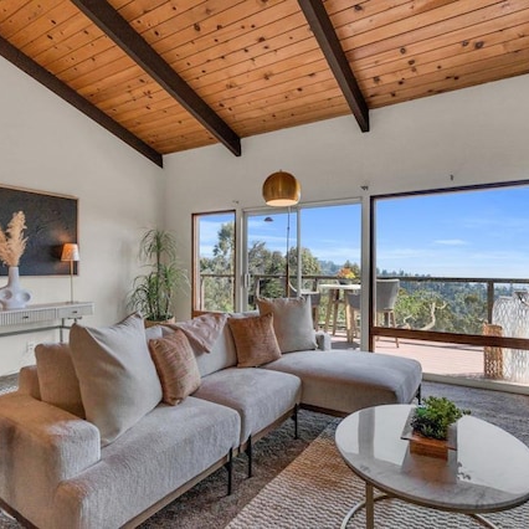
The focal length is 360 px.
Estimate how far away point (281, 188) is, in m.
2.906
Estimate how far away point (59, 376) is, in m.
1.750
